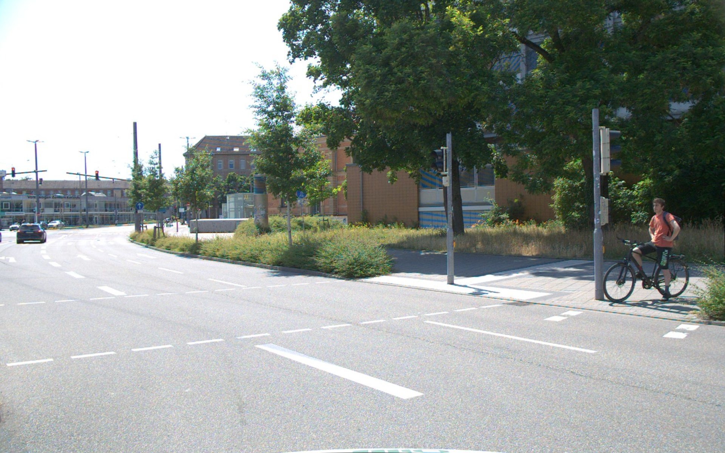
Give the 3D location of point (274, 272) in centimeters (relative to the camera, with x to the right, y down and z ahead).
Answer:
(-308, 155, 1991)

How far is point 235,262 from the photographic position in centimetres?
2406

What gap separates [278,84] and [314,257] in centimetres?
665

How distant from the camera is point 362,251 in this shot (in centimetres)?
1768

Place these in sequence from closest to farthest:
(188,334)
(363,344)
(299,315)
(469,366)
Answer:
(469,366)
(363,344)
(188,334)
(299,315)

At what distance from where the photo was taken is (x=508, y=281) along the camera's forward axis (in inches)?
583

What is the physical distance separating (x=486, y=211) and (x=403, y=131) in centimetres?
1497

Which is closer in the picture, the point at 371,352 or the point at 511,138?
the point at 371,352

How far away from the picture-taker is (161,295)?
45.0 feet

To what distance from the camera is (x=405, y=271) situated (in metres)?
18.1

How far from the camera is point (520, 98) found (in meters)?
21.3

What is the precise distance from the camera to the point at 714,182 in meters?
24.2

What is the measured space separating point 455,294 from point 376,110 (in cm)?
925

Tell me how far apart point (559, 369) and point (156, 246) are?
1337 inches

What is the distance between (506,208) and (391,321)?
2867 centimetres

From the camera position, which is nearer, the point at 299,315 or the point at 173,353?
the point at 173,353

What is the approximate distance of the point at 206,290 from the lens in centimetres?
1466

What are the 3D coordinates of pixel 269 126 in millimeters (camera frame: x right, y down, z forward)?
(-3463, -3216, 21315)

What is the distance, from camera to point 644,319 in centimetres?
964

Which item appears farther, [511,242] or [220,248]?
[220,248]

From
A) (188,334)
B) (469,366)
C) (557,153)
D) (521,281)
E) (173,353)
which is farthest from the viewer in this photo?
(557,153)

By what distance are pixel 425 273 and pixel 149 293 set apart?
7.44m

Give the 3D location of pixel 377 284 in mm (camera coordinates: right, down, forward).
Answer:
(237, 1511, 15557)
